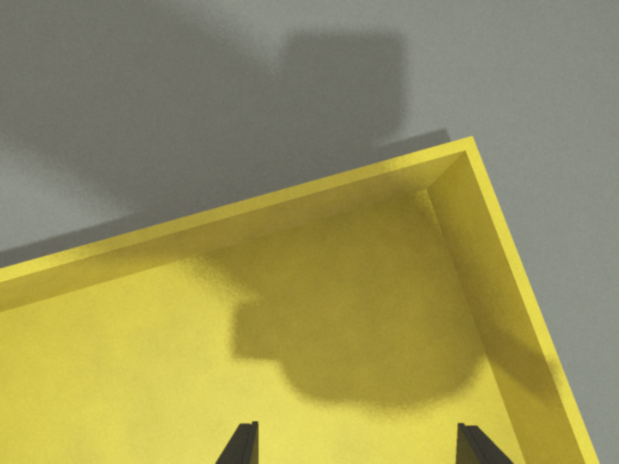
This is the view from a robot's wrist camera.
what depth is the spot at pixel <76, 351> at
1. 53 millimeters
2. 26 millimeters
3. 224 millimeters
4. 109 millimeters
3

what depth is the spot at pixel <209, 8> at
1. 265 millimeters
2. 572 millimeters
1

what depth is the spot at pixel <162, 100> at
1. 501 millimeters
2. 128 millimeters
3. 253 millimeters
3

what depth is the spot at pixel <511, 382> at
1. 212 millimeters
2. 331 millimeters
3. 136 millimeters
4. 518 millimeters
1

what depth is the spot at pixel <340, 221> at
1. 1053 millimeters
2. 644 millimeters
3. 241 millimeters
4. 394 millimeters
3

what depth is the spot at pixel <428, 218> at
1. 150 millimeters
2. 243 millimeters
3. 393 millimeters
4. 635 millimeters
2

